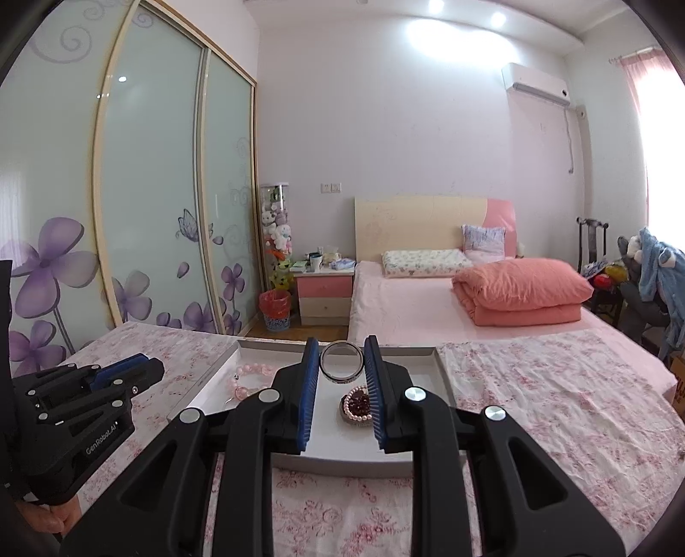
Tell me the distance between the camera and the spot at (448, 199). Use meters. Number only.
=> 2.03
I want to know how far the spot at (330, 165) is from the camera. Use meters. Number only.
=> 2.11
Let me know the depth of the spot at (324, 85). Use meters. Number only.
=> 1.91
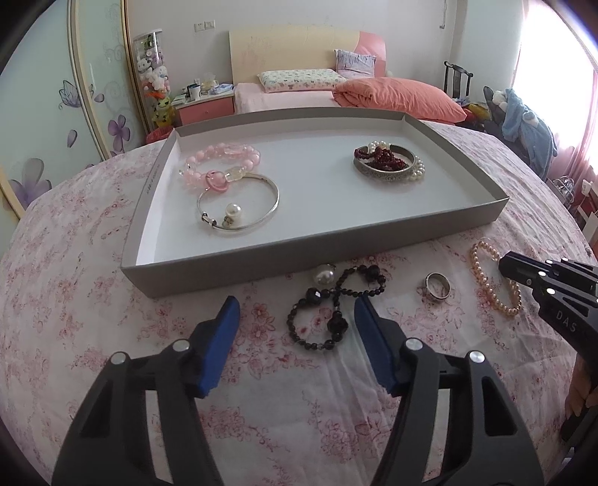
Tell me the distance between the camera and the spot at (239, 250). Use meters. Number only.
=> 0.11
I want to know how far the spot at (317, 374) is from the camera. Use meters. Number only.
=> 0.10
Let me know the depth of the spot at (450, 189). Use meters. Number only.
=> 0.20
